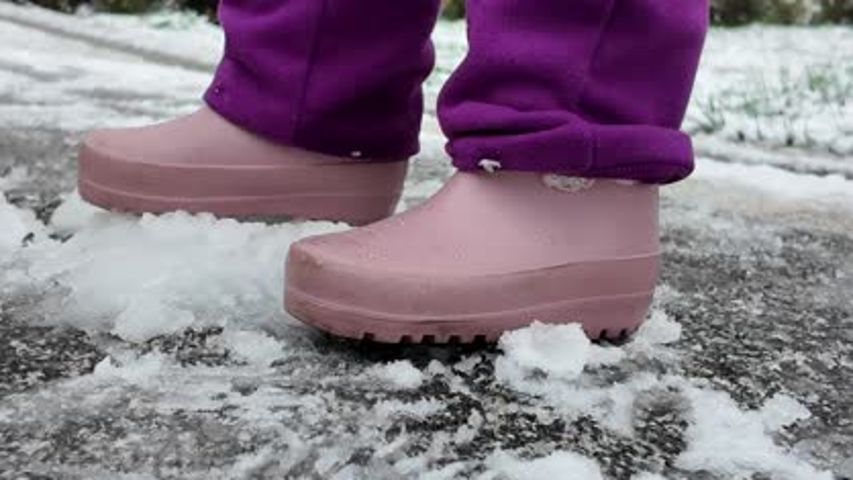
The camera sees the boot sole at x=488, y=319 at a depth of 113.1 cm.
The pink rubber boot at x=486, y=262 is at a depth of 114.2 cm.
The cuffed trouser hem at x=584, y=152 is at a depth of 114.4 cm.
